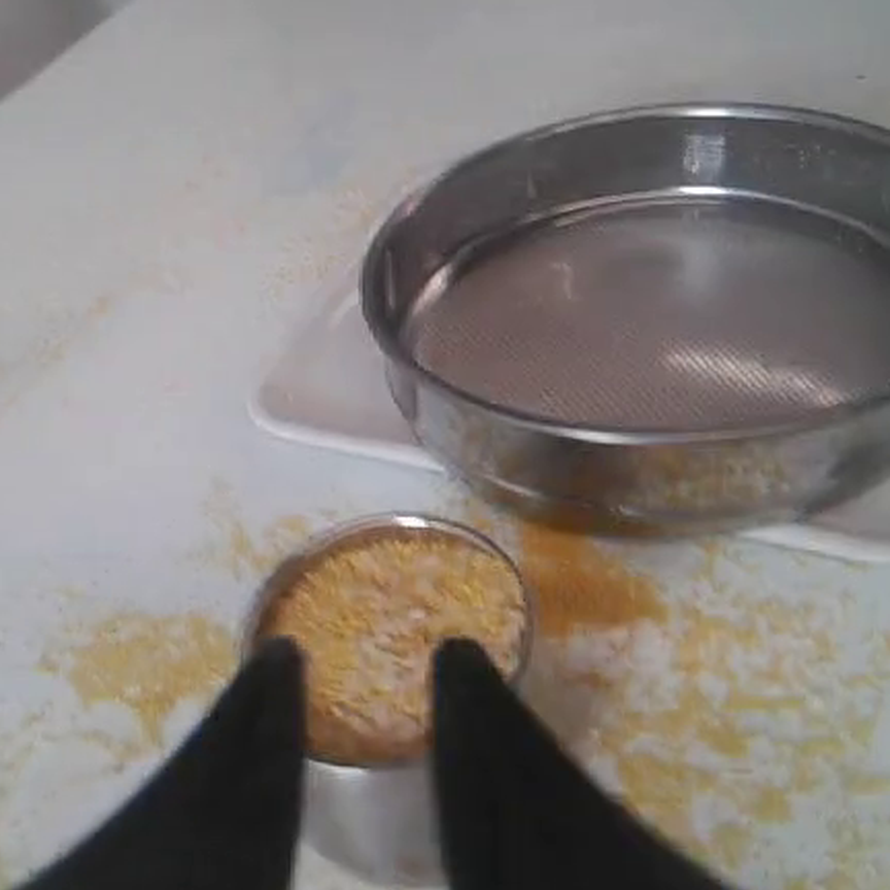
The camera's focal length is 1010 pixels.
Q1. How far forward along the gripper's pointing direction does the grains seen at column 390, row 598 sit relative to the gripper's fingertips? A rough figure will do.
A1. 10cm

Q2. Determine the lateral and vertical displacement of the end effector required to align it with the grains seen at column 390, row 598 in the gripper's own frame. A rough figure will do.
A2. right 1cm; down 4cm

